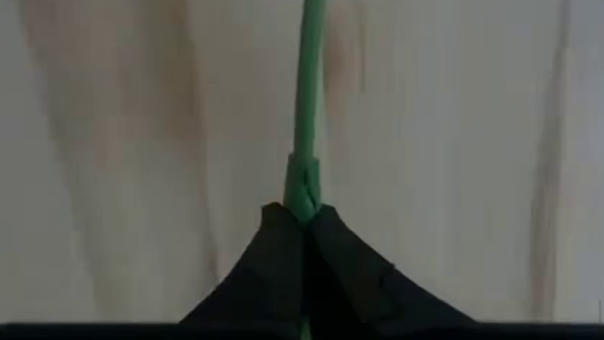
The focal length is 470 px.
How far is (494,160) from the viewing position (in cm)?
17.9

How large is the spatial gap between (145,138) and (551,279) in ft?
0.571

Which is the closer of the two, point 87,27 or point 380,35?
point 87,27

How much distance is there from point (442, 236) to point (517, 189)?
0.033 m

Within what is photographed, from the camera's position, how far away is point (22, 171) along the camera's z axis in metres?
0.142

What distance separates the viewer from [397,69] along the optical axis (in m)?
0.158

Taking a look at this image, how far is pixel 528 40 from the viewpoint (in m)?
0.165

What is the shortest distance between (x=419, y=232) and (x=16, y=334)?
0.164m

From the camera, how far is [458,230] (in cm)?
18.7

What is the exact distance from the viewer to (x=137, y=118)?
145mm

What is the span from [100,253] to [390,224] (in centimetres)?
10.5

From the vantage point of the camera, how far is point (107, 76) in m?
0.138

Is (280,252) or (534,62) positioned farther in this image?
(534,62)

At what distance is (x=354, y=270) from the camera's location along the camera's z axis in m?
0.075

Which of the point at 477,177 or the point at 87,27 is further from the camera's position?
the point at 477,177

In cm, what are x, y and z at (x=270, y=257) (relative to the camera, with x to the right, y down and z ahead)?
(-0.5, 1.4, 7.8)

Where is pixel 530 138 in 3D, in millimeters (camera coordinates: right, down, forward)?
(83, -12, 179)

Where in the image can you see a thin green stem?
(313, 45)
